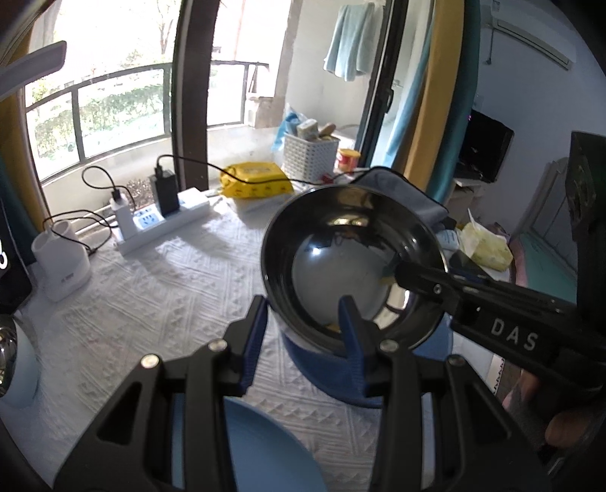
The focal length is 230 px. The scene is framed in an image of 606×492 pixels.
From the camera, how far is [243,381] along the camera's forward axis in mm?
68

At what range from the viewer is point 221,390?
6.2 cm

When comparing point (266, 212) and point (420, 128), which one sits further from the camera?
point (420, 128)

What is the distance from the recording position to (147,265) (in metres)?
0.290

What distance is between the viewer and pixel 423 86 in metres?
0.773

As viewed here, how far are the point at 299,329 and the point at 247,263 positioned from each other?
0.772ft

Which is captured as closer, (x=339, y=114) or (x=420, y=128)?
(x=420, y=128)

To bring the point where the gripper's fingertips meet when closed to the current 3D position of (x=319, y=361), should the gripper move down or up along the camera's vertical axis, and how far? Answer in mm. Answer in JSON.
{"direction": "down", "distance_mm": 51}

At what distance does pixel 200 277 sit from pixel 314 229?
0.201 m

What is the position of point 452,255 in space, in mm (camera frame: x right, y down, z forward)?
(297, 22, 386)

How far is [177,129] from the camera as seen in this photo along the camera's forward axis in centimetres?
41.8

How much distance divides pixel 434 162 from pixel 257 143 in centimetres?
143.8

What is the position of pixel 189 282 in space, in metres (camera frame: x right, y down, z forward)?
(-0.151, 0.052, 0.284)

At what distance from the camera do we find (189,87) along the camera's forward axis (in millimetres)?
359

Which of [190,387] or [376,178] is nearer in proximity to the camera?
[190,387]

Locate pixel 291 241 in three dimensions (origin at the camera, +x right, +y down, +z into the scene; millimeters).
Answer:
(-6, -2, 154)

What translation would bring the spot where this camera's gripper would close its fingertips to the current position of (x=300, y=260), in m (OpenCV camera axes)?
(0.000, -0.024, 0.027)

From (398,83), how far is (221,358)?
2.071 metres

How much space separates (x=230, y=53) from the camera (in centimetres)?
126.4

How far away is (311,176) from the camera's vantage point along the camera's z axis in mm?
491

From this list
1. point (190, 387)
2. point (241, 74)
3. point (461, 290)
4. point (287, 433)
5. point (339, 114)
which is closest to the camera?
point (190, 387)

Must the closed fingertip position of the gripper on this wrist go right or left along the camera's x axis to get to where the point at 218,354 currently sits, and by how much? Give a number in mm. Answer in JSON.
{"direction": "left", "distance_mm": 29}

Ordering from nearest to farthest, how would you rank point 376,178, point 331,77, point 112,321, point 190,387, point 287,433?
1. point 190,387
2. point 287,433
3. point 112,321
4. point 376,178
5. point 331,77

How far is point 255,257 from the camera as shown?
1.111ft

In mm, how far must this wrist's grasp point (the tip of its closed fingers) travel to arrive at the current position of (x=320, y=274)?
32

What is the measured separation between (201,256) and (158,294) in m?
0.089

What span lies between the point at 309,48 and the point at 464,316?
7.266ft
